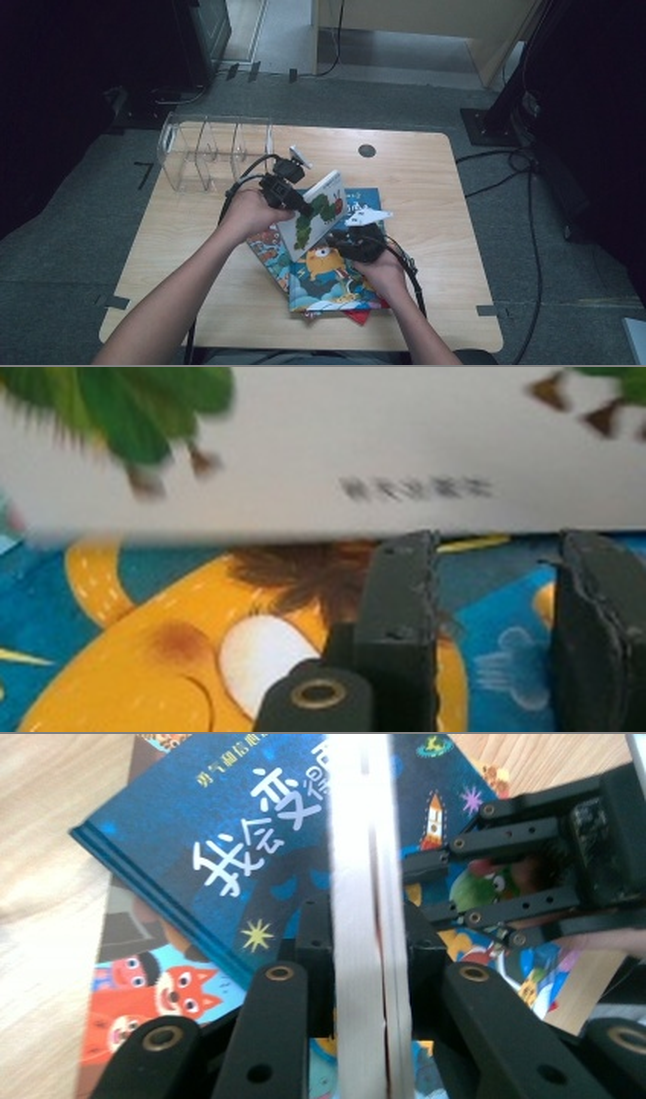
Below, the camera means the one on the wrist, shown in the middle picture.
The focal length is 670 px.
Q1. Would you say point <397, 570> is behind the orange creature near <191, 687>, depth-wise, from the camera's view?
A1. No

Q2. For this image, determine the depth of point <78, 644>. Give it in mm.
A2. The depth of point <78, 644> is 136 millimeters.

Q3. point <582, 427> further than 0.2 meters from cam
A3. No

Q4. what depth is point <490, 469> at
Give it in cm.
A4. Point <490, 469> appears at a camera distance of 10.8 centimeters.

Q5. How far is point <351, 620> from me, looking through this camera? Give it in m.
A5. Measured from the camera, point <351, 620> is 0.121 meters away.

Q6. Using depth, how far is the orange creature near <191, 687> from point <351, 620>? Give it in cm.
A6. The estimated distance from point <351, 620> to the orange creature near <191, 687> is 3.0 centimeters.

